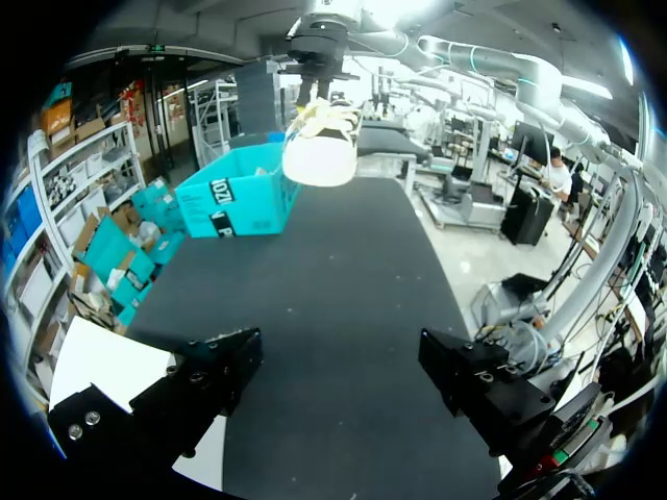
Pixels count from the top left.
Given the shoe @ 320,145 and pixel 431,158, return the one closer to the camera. Of the shoe @ 320,145 and pixel 431,158, the lower depth value goes to the shoe @ 320,145.
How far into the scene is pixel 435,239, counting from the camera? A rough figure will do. Looking through the camera, pixel 435,239 is about 69 inches away.
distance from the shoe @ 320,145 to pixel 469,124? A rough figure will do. The direct distance between the shoe @ 320,145 and pixel 469,124 works out to 149 inches.
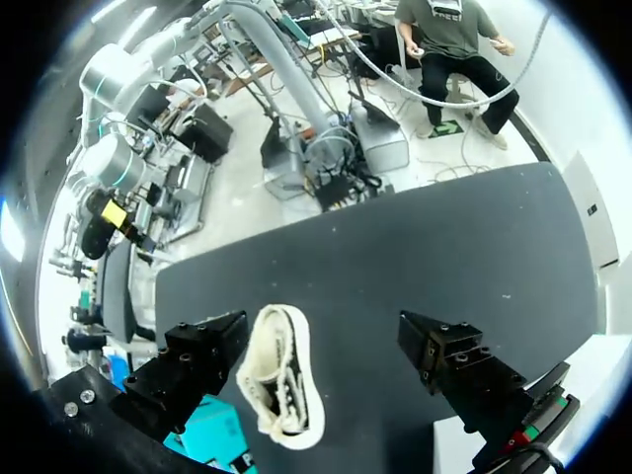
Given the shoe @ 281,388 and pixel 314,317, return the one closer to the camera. Of the shoe @ 281,388 and pixel 314,317, the lower depth value goes to the shoe @ 281,388.
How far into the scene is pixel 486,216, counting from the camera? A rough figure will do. Looking through the camera, pixel 486,216 is about 10 inches away.
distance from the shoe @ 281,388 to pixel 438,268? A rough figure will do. The direct distance between the shoe @ 281,388 and pixel 438,268 works out to 10 inches.
